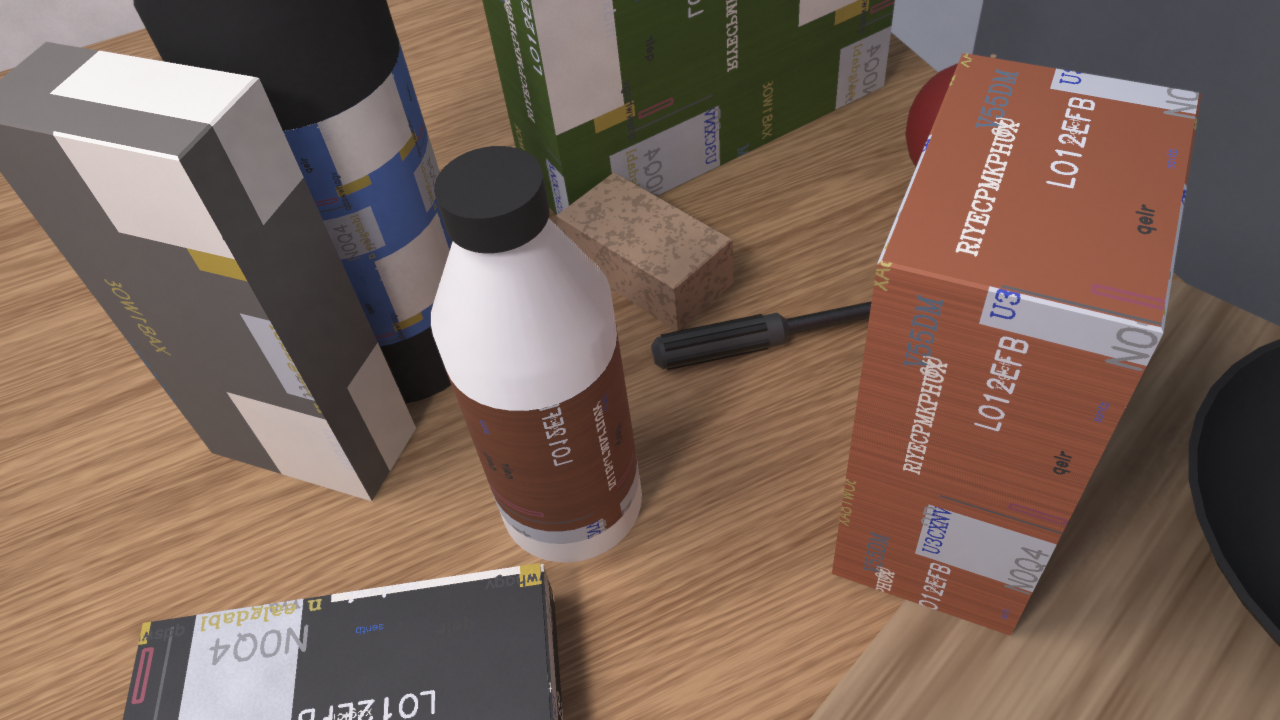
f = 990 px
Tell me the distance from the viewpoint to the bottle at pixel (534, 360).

About 29.1 cm.

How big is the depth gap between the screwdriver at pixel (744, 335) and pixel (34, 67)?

About 12.7 cm.

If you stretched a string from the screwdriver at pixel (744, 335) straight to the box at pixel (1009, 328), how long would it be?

About 19.6 cm.

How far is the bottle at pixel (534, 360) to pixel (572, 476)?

About 6.2 cm.

